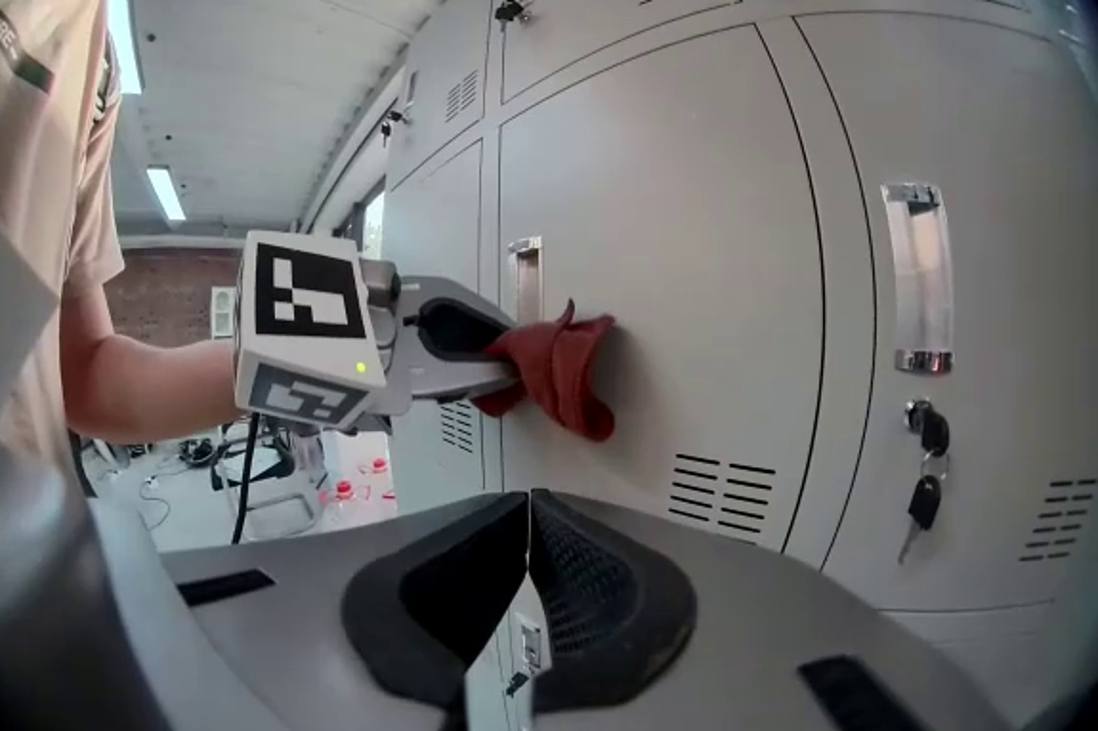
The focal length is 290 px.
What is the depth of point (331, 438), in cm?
128.7
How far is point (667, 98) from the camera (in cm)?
16.3
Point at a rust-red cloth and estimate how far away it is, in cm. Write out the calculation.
Pixel: (552, 355)
Endpoints: (544, 409), (570, 301)
Apparent size = sqrt((570 - 544)^2 + (409 - 301)^2) = 111 px
Physical size ≈ 7.6 cm
Depth = focal length * physical size / apparent size = 290 * 7.6 / 111 = 19.9 cm
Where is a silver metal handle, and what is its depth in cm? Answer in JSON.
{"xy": [526, 250], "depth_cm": 25.8}
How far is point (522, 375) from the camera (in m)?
0.200
